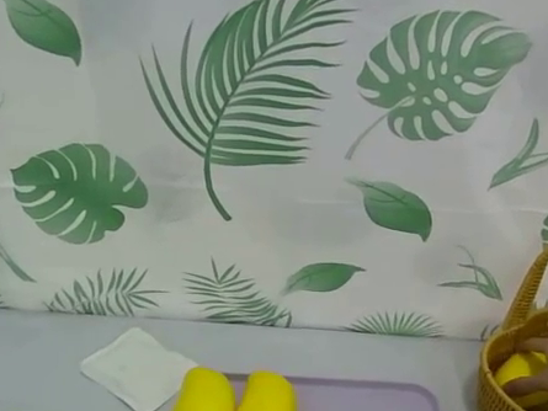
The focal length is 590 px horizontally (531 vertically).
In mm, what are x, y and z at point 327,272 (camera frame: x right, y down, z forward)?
(67, 93, 735)

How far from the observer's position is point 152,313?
798mm

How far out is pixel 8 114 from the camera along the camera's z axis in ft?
1.96

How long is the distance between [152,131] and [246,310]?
0.31 m

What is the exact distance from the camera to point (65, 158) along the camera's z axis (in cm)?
64.6

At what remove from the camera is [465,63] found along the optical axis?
54.7cm

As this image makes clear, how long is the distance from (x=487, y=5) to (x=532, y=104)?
115 millimetres

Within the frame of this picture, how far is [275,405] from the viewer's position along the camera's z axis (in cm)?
62.9

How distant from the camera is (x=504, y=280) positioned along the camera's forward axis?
0.72 meters

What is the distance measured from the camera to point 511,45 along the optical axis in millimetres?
539

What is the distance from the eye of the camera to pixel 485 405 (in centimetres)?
65.3

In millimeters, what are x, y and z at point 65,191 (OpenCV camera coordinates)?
(-234, -16, 672)

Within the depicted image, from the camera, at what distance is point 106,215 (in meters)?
0.70

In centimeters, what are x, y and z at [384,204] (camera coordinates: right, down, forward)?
(11.9, 0.0, 64.4)
